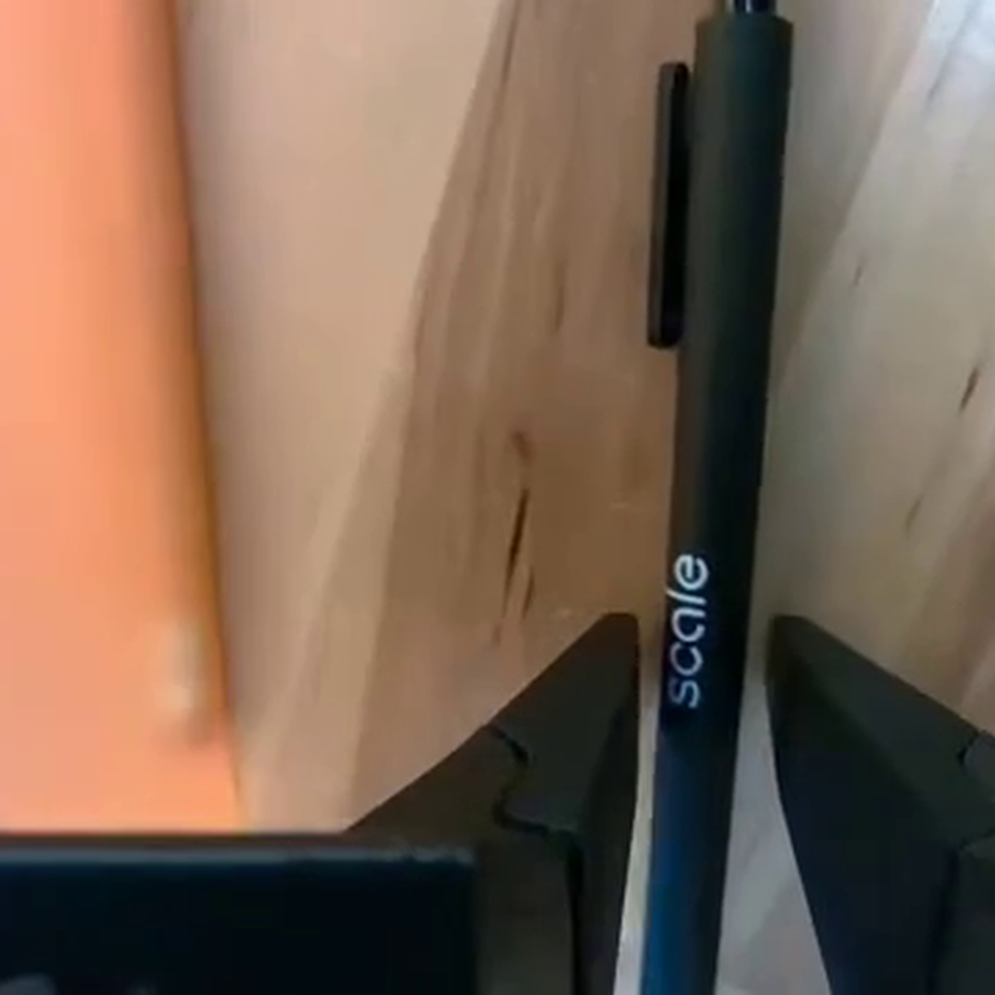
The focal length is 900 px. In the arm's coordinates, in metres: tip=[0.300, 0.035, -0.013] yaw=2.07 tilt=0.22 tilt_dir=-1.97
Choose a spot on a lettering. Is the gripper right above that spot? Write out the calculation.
Lettering: pixel (686, 634)
Spot straight below the gripper: (718, 661)
Gap right in the image ≈ -0.003 m
Gap up in the image ≈ 0.007 m
Image right, in the arm's axes = (cos(yaw), sin(yaw)) = (cos(2.07), sin(2.07)) = (-0.479, 0.878)
Image up, in the arm's axes = (-sin(yaw), cos(yaw)) = (-0.878, -0.479)
Move = gap right × image right + gap up × image up = -0.003 × (-0.479, 0.878) + 0.007 × (-0.878, -0.479) = (-0.005, -0.006) m
New position = tip + move = (0.300, 0.035) + (-0.005, -0.006) = (0.295, 0.029) m
Length of the move = √((-0.005)² + (-0.006)²) = 0.008 m
Lined up (within 0.02 m)? 0.008 < 0.02, so yes
